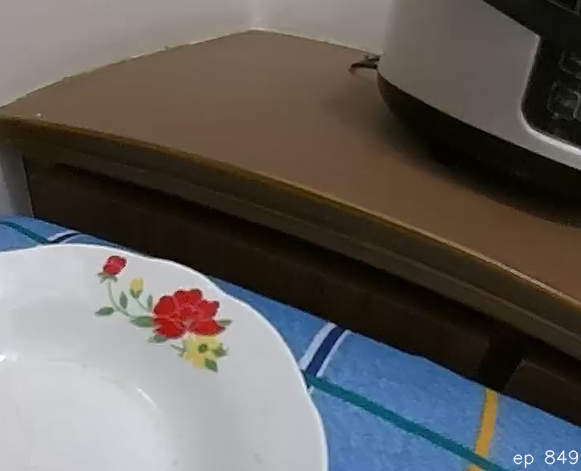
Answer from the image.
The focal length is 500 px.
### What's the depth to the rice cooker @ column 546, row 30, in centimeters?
21.4

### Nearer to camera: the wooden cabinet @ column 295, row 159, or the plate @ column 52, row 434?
plate

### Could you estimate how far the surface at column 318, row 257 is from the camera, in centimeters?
26.4

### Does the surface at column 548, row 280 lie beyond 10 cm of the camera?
yes

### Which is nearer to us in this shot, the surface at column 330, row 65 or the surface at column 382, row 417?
surface at column 382, row 417

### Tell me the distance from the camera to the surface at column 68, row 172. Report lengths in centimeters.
31.8

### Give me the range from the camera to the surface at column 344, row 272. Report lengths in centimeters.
26.0

